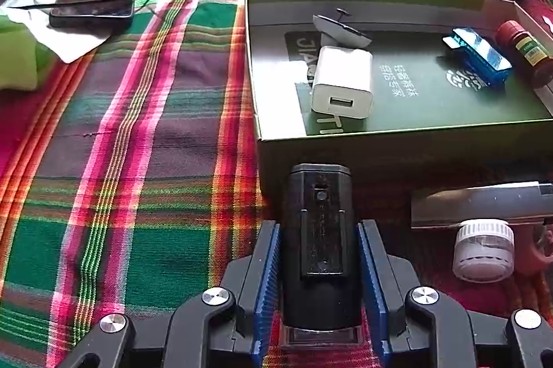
Question: Suppose the length of the green box seen at (472,127) minus the length of the white USB charger block seen at (342,82) came out below zero. Must something have gone wrong?
Answer: yes

Question: If the left and right halves of the photo were swapped, would the part of the green box seen at (472,127) end up in the left half?
Answer: yes

